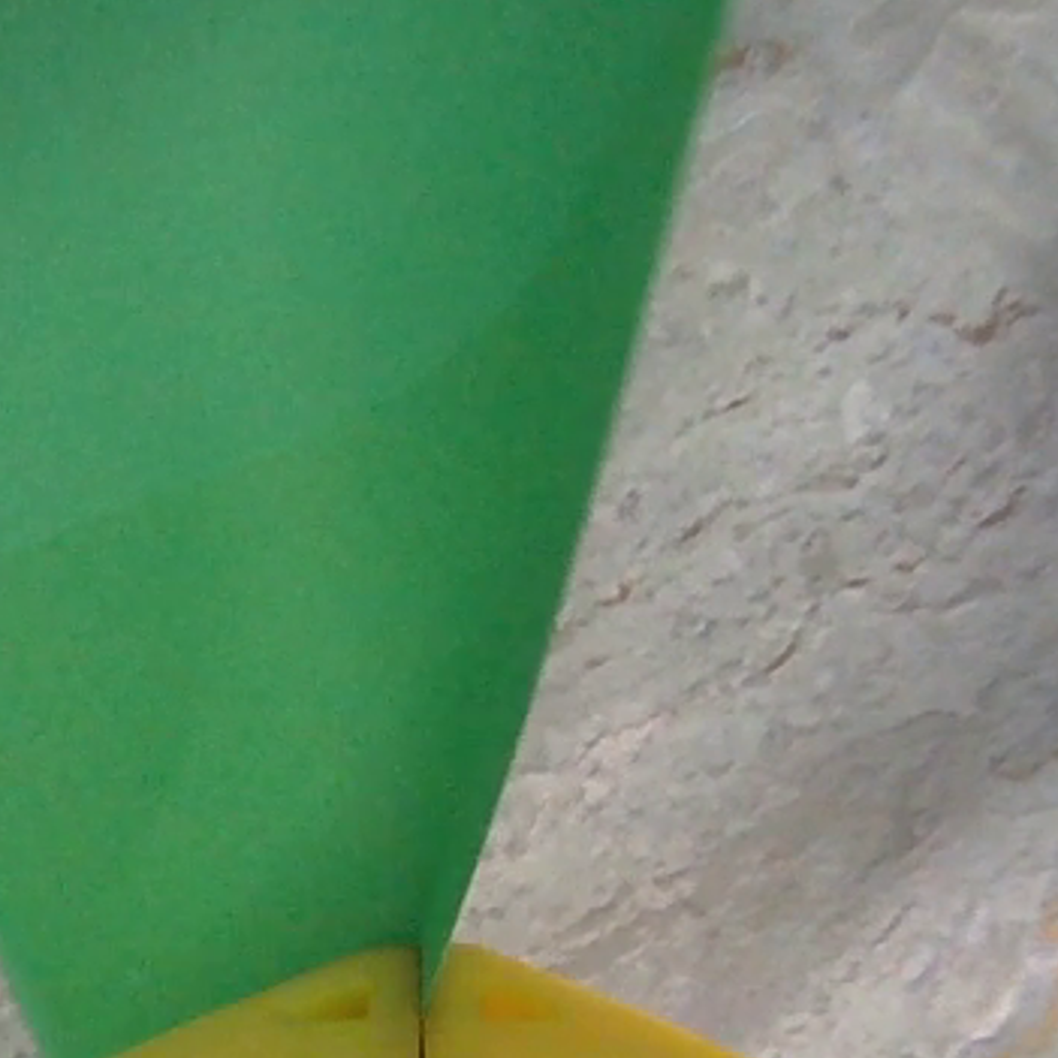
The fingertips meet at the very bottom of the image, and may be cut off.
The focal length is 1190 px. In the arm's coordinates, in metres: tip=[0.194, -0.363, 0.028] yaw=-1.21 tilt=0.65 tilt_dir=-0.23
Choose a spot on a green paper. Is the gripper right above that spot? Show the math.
Green paper: pixel (164, 221)
Going straight down, the gripper lands at: (360, 979)
Error right in the image ~ -0.020 m
Error up in the image ~ 0.064 m
Image right, in the arm's axes = (cos(yaw), sin(yaw)) = (cos(-1.21), sin(-1.21)) = (0.353, -0.936)
Image up, in the arm's axes = (-sin(yaw), cos(yaw)) = (0.936, 0.353)
Move = error right * image right + error up * image up = -0.020 * (0.353, -0.936) + 0.064 * (0.936, 0.353) = (0.053, 0.041) m
New position = tip + move = (0.194, -0.363) + (0.053, 0.041) = (0.247, -0.322) m
Length of the move = sqrt(0.053**2 + 0.041**2) = 0.067 m
Lined up (within 0.02 m)? 0.067 >= 0.02, so no
